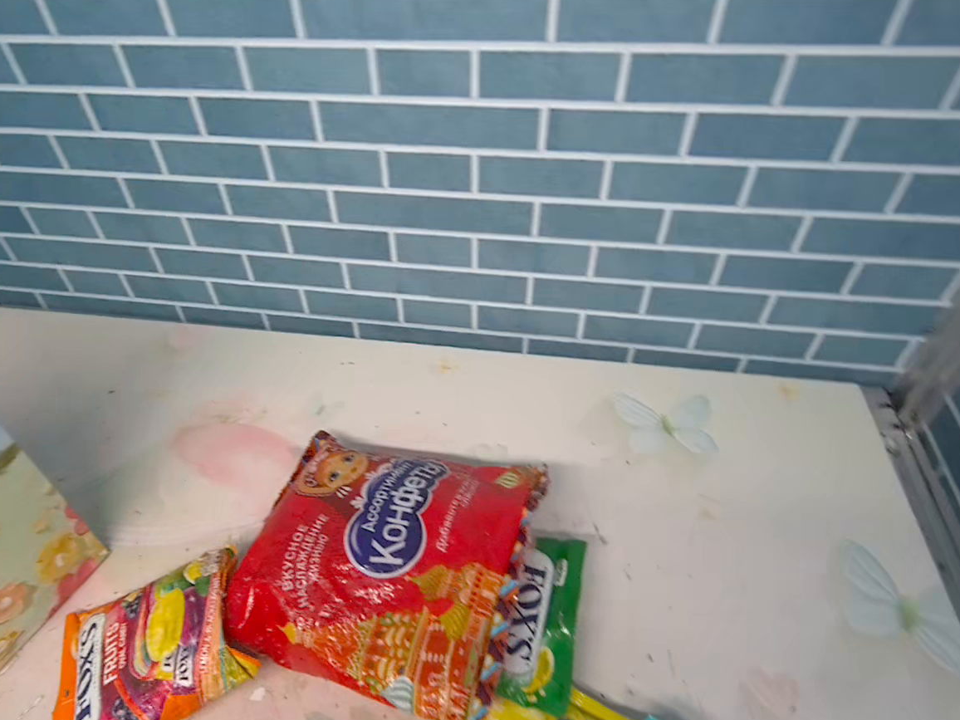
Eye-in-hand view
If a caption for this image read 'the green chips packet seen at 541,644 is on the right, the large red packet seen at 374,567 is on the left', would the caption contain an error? no
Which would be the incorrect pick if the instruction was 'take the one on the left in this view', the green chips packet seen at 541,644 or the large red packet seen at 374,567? the green chips packet
